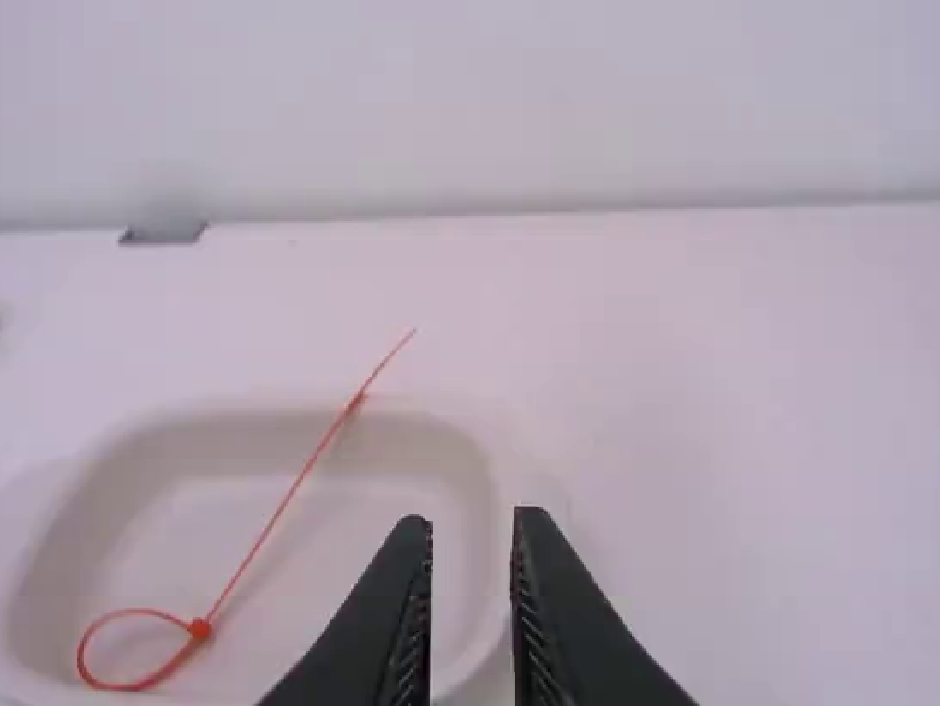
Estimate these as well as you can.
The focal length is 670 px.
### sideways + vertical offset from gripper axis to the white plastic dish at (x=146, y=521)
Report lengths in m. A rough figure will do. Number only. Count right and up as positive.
(-0.15, -0.15)

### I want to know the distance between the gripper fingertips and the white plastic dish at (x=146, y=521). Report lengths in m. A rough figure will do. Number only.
0.27

